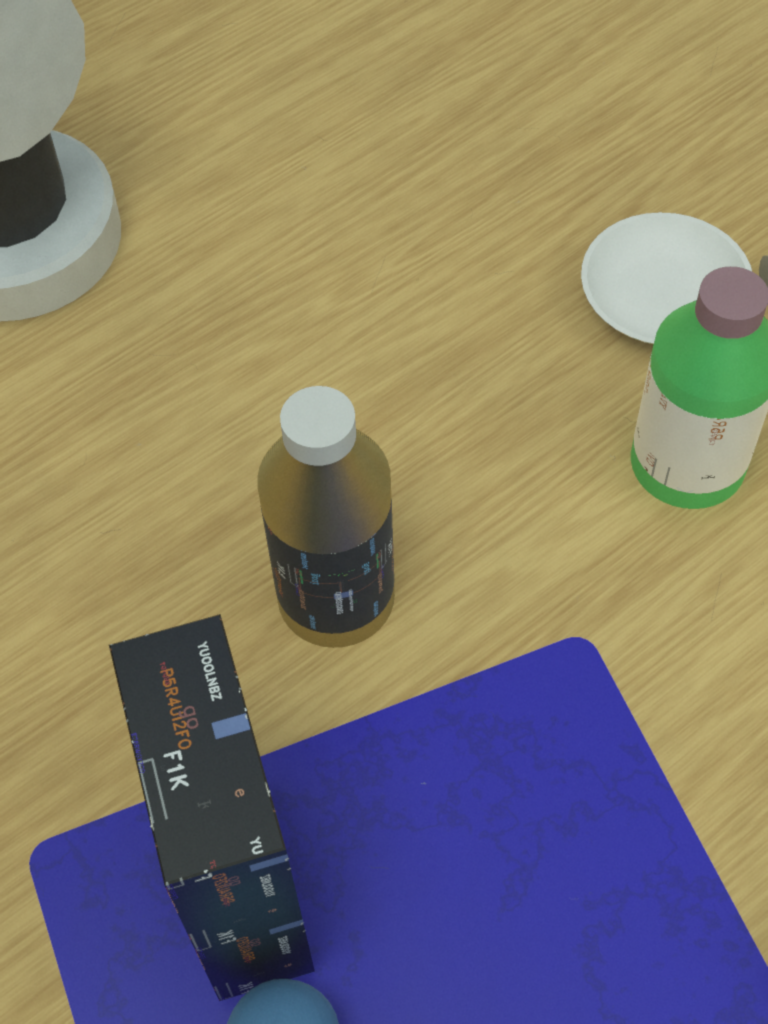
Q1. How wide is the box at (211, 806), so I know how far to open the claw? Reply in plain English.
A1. To grasp the box at (211, 806), the gripper must open about 4.2cm.

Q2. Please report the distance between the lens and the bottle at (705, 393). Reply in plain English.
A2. The bottle at (705, 393) lies at roughly 67.8cm from the camera.

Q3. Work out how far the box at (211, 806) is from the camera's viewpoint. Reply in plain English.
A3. The box at (211, 806) appears at a camera distance of 51.4cm.

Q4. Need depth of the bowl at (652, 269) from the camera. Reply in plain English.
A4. From the lens, the bowl at (652, 269) is about 83.2cm away.

